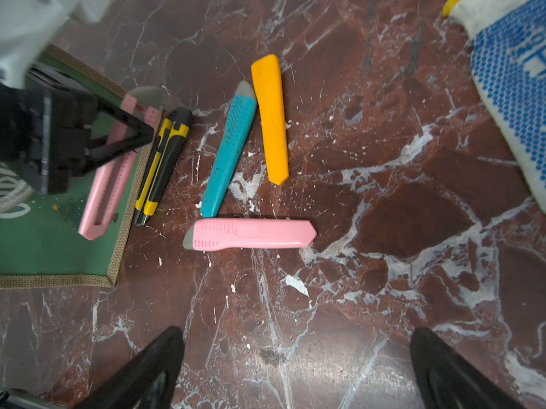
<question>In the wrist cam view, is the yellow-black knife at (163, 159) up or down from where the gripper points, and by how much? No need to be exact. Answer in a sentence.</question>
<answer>Go 3 millimetres up.</answer>
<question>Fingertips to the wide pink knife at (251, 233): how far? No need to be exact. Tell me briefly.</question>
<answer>152 millimetres.</answer>
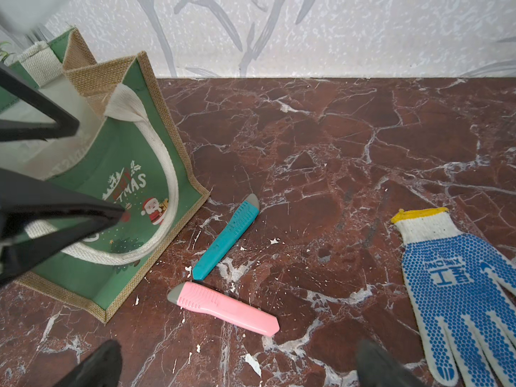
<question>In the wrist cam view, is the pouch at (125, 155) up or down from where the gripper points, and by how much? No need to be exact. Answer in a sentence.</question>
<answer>Go 24 millimetres up.</answer>
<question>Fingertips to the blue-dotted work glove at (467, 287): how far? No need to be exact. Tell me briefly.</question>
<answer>351 millimetres.</answer>
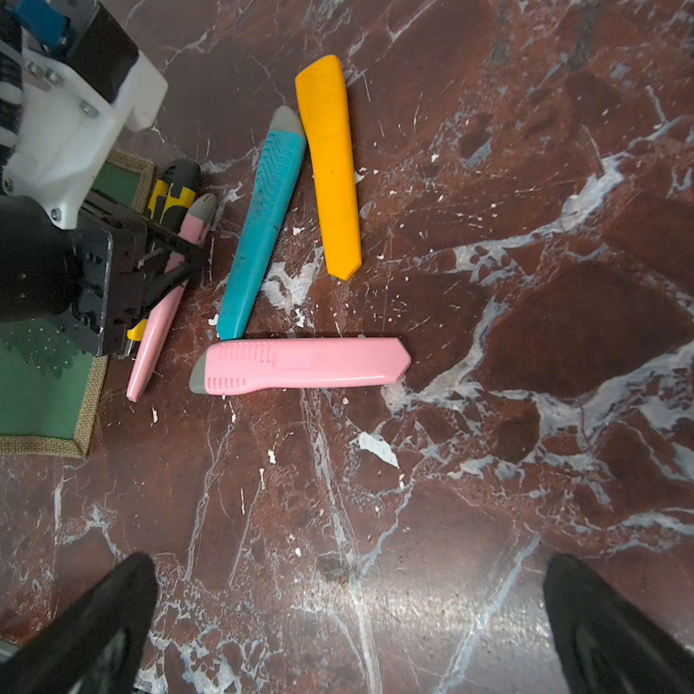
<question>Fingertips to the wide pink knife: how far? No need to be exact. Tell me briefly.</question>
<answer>152 millimetres.</answer>
